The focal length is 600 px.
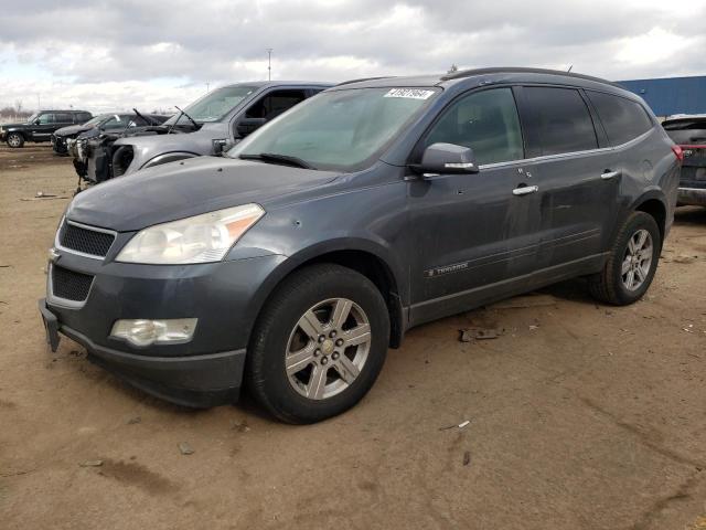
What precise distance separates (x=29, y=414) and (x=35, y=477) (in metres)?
0.62

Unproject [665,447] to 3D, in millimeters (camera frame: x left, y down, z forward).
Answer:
(-1511, 882, 2908)

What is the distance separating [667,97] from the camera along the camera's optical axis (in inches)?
1484

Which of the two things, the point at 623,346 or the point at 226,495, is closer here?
the point at 226,495

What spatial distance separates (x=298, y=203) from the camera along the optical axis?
2.90 m

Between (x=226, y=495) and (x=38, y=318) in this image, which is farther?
(x=38, y=318)

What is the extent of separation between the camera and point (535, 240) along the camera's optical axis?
13.2 feet

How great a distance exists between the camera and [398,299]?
335cm

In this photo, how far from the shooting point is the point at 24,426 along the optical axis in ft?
9.97

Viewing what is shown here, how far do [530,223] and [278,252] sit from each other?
1.94 metres

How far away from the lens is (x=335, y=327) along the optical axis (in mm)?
3039

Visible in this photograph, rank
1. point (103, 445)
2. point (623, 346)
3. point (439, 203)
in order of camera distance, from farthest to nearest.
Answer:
point (623, 346)
point (439, 203)
point (103, 445)

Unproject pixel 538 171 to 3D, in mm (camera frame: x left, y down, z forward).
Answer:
(-1225, -614, 3967)

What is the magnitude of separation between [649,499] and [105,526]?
2.20 meters

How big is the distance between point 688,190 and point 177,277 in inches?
307

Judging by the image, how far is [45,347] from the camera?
3971 millimetres

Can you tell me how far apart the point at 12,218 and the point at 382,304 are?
809 centimetres

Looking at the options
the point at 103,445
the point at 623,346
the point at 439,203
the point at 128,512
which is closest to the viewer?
the point at 128,512

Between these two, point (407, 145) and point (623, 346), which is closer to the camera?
point (407, 145)

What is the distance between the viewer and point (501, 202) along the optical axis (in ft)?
12.3

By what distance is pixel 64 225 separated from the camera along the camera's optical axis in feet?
10.4

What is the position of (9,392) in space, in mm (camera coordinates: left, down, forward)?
(1932, 716, 3383)

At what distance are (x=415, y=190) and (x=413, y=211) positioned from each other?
12 centimetres
